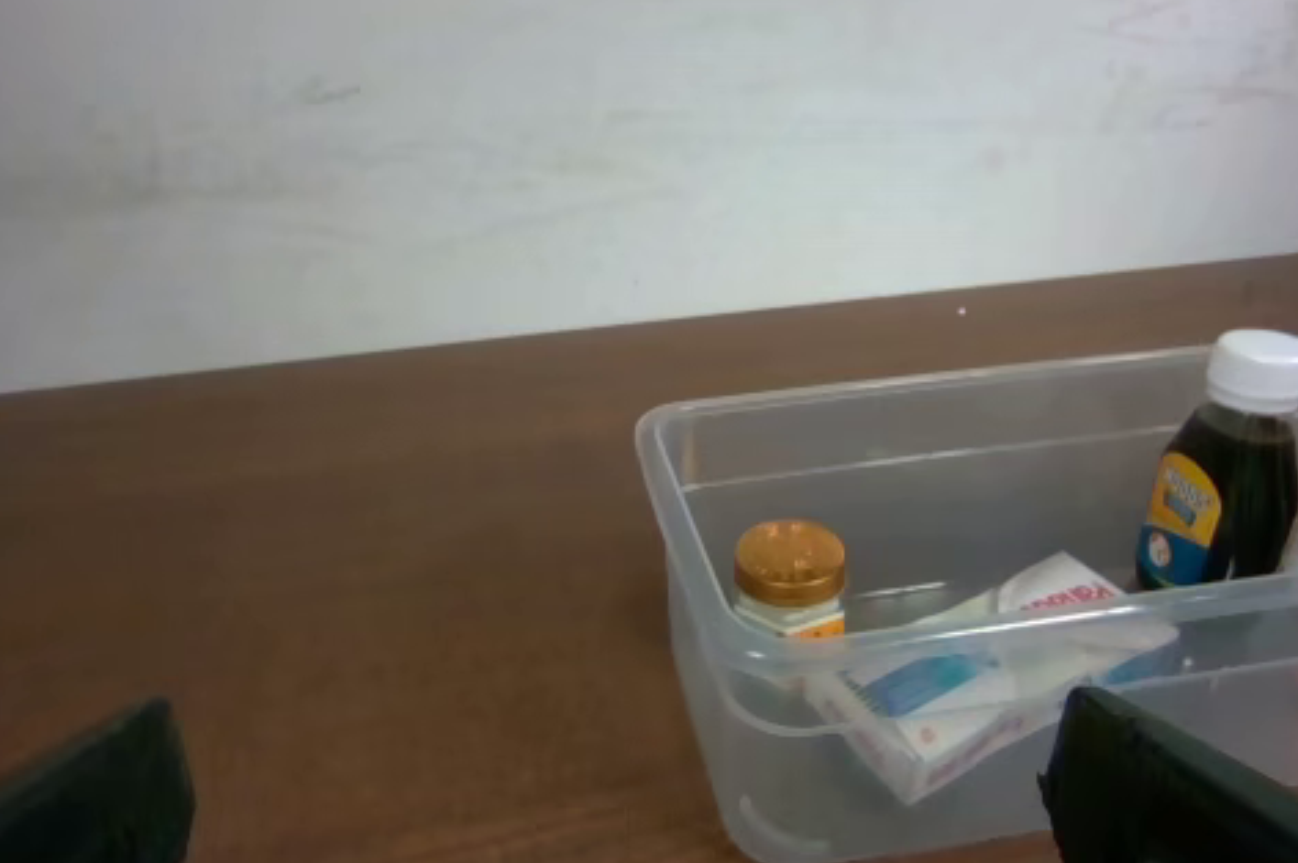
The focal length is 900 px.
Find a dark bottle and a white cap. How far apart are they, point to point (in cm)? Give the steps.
Dark bottle: pixel (1225, 496), depth: about 32.3 cm
White cap: pixel (1263, 358), depth: about 30.5 cm
Difference in the image plane: about 4.9 cm
Depth difference = 32.3 - 30.5 = 1.8 cm
Total distance = sqrt(difference in the image plane^2 + depth difference^2) = sqrt(4.9^2 + 1.8^2) = 5.2 cm
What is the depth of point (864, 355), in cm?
58.8
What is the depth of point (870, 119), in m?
0.616
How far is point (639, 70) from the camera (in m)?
0.572
